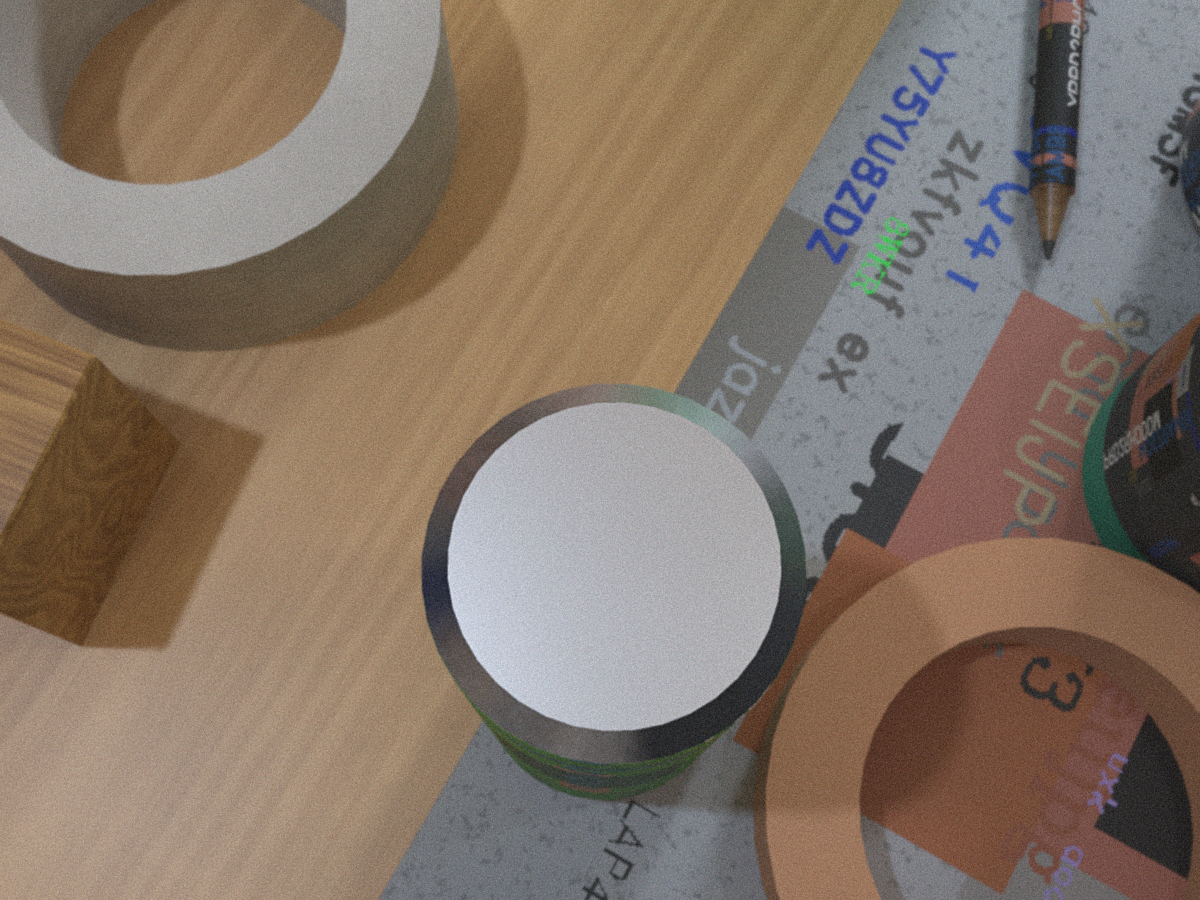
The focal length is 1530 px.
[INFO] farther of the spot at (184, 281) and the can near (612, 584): spot at (184, 281)
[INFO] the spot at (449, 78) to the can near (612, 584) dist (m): 0.178
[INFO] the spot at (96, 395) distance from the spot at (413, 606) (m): 0.084
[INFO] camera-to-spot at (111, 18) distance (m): 0.372
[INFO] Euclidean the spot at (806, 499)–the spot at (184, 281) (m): 0.144
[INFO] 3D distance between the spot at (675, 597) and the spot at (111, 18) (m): 0.246
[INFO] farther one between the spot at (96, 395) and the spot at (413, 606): spot at (413, 606)
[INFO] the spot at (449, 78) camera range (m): 0.346
